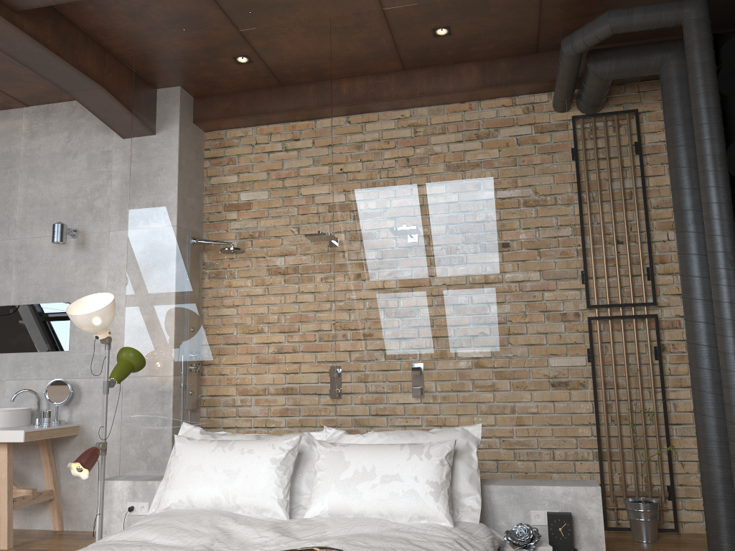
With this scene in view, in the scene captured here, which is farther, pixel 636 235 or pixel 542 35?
pixel 636 235

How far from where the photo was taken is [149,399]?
157 inches

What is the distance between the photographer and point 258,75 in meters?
4.16

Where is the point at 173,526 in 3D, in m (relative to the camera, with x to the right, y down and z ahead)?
(-0.87, 1.13, 2.86)

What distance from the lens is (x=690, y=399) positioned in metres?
4.27

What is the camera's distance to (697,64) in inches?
136

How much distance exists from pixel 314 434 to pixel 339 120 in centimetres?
191

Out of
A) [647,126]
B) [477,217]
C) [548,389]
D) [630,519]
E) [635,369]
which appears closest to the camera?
[548,389]

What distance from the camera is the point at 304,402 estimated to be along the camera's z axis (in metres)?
3.77

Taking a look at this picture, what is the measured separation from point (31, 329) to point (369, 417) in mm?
2981

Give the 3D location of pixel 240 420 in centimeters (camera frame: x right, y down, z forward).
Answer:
(-77, 87, 384)

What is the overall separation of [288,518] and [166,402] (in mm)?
1311

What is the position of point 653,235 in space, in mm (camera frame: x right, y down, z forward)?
(2011, -280, 4475)

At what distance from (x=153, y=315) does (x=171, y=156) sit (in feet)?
3.46

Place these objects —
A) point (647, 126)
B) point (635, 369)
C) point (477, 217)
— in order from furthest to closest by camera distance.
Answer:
point (647, 126) > point (635, 369) > point (477, 217)

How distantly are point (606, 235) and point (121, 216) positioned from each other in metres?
3.63

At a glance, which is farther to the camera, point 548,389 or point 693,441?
point 693,441

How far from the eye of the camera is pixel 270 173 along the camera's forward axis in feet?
13.3

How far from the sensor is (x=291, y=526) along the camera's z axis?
114 inches

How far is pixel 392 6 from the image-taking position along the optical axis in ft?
13.2

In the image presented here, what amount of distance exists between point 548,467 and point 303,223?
6.55 feet

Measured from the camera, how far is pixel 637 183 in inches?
176
